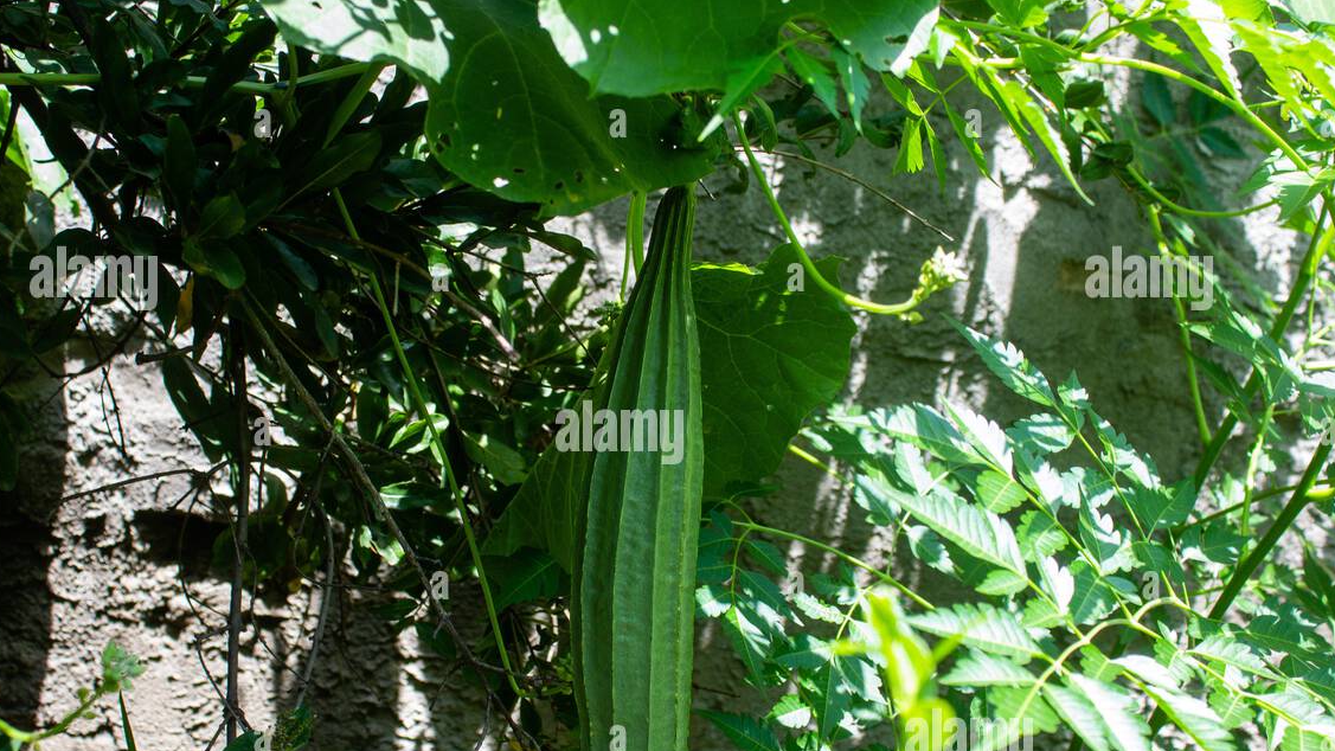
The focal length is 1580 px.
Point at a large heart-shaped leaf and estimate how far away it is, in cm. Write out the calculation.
Location: (737, 392)
Opposite edges: (491, 552), (835, 300)
Size in the image = √((835 − 491)² + (552 − 300)²) = 426 px
Physical size ≈ 24.1 cm
Depth = focal length × physical size / size in the image = 1580 × 24.1 / 426 = 89.4 cm
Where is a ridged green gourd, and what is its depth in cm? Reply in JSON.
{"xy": [641, 552], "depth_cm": 75.7}
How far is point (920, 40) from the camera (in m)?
0.666
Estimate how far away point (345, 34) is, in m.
0.667
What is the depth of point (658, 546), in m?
0.757
